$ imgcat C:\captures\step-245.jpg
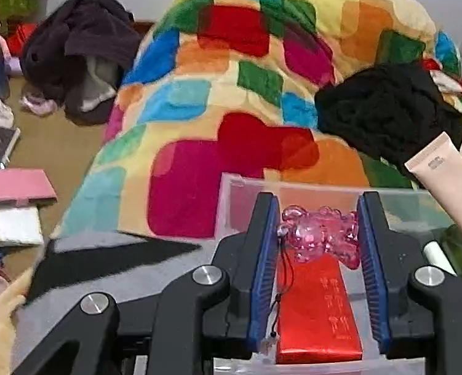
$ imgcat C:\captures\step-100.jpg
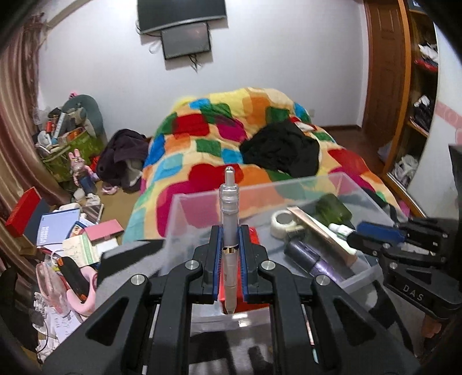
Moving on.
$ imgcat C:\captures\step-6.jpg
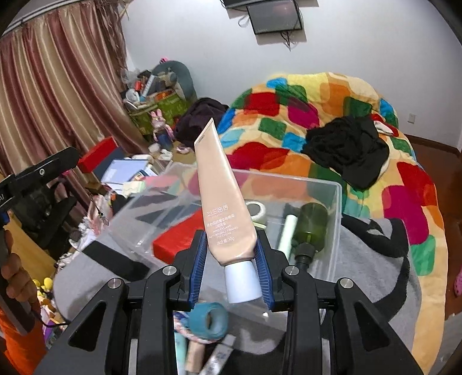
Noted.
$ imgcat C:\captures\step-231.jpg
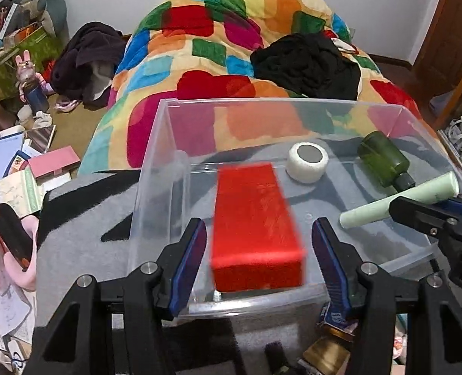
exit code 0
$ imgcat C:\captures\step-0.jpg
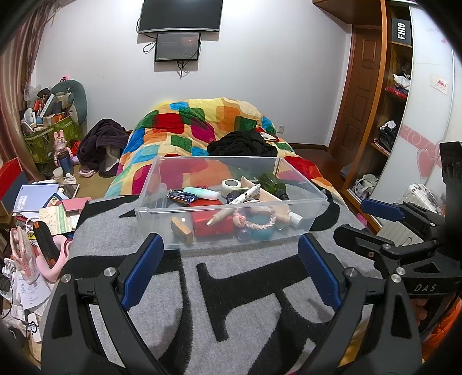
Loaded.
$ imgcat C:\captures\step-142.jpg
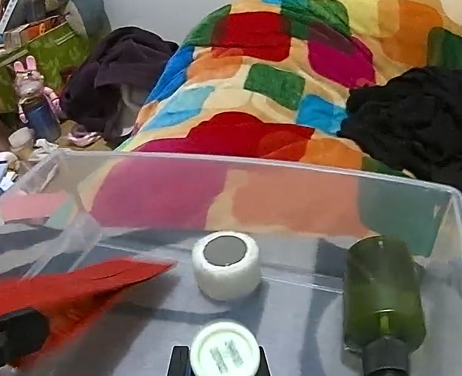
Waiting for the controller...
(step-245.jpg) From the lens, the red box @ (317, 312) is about 25.9 cm away.
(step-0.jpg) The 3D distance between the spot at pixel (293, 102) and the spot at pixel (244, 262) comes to 208.7 cm.
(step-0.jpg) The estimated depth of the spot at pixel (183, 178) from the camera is 33.5 cm.
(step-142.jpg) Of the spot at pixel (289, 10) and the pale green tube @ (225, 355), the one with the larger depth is the spot at pixel (289, 10).
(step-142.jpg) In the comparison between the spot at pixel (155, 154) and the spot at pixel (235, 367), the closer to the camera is the spot at pixel (235, 367).
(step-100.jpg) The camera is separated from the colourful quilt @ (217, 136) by 70.6 cm.
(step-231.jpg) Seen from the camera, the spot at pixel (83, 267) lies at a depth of 16.0 cm.
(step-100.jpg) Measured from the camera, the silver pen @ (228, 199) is 10.6 cm away.
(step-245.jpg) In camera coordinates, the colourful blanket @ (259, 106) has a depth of 66.2 cm.
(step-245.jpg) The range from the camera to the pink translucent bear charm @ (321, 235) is 11.6 cm.
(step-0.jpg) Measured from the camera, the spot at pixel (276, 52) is 142.6 cm away.
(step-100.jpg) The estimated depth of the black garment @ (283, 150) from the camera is 62.4 cm.
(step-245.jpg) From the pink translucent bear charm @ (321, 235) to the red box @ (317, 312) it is 16.4 cm.
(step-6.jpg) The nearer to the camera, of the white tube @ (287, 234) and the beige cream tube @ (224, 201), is the beige cream tube.
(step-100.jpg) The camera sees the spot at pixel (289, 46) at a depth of 123.5 cm.
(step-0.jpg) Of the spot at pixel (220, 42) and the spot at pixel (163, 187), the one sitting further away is the spot at pixel (220, 42).
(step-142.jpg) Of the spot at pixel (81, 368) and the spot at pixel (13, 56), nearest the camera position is the spot at pixel (81, 368).
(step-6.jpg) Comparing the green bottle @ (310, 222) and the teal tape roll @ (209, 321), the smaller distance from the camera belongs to the teal tape roll.
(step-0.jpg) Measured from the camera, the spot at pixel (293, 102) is 185.1 cm away.
